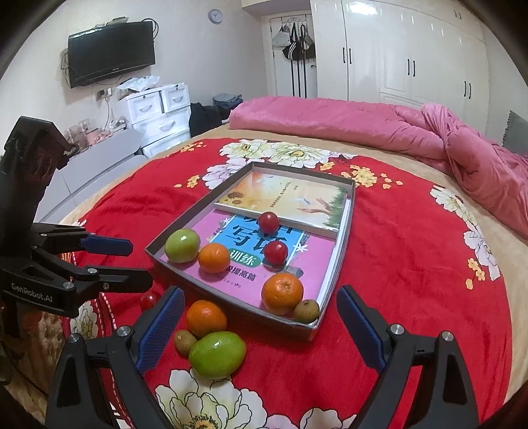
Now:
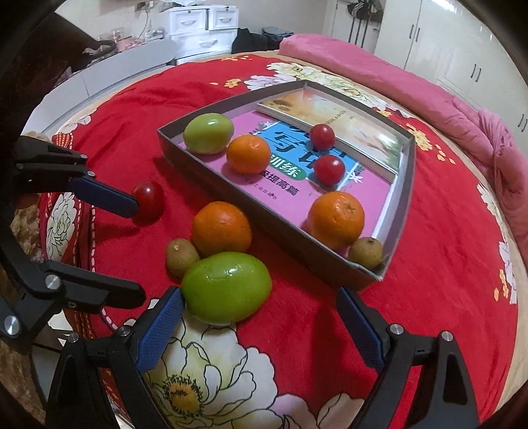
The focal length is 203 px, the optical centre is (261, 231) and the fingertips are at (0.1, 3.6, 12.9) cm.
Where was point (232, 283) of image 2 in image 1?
[219, 352]
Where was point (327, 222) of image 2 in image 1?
[272, 300]
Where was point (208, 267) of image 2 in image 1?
[201, 346]
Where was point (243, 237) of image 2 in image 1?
[220, 321]
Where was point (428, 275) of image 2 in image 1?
[378, 305]
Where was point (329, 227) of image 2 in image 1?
[274, 303]
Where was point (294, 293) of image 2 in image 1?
[265, 349]
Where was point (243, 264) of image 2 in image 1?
[222, 338]
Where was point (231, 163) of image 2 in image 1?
[203, 268]
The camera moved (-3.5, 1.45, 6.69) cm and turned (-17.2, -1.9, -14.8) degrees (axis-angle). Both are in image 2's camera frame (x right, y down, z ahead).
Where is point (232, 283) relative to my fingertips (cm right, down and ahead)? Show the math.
Same point in image 1: (219, 352)
Lens distortion: too large to triangulate
Estimated depth ≈ 10.6 cm
Right of the camera = (x - centre x) · depth / focal length = (232 - 261) · 10.6 / 203 = -1.5 cm
Down from the camera = (y - centre y) · depth / focal length = (283 - 231) · 10.6 / 203 = 2.7 cm
Offset = (right, down, depth) - fingertips = (-1.5, 2.7, 10.6) - (0.1, 3.6, 12.9) = (-1.6, -0.9, -2.3) cm
Would the fingertips close on that exact spot? maybe
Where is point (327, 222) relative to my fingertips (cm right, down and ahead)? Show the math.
Same point in image 1: (272, 300)
Lens distortion: small
Without the rotation = (272, 300) rotated by (17.2, 1.9, 14.8) degrees = (269, 239)
Shift in x = 269 - 327 = -58 px
Pixels from centre = 269 - 261 = 8 px
Depth = (focal length · move right - pixels from centre · move ahead) / shift = (203 · (-3.5) - 8 · 6.69) / (-58) = (-710.5 - 53.52) / (-58) = -764.02 / (-58) = 13.2 cm
Right of the camera ≈ 4.5 cm
Down from the camera ≈ -0.6 cm
Offset = (right, down, depth) - fingertips = (4.5, -0.6, 13.2) - (0.1, 3.6, 12.9) = (4.4, -4.2, 0.3) cm
Would the fingertips close on that exact spot? no
